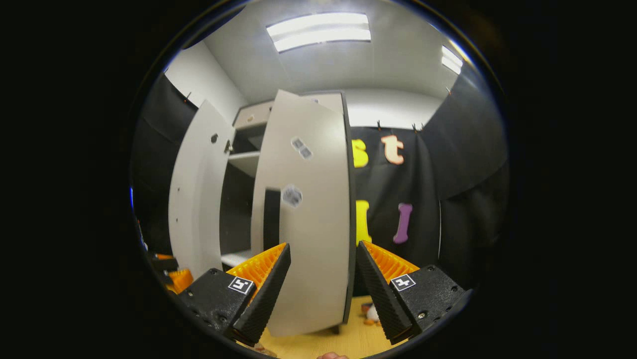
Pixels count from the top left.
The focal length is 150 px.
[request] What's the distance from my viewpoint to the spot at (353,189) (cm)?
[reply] 37.3
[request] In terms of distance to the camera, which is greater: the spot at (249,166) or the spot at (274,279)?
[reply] spot at (249,166)
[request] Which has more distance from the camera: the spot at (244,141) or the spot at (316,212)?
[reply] spot at (244,141)
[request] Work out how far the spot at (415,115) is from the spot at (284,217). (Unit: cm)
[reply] 159.2
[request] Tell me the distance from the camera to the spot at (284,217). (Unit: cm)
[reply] 32.8
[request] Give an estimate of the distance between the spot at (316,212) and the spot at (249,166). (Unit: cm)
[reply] 48.8
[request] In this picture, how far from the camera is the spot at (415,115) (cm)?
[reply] 106.3
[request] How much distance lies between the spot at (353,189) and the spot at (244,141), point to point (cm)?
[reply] 62.5
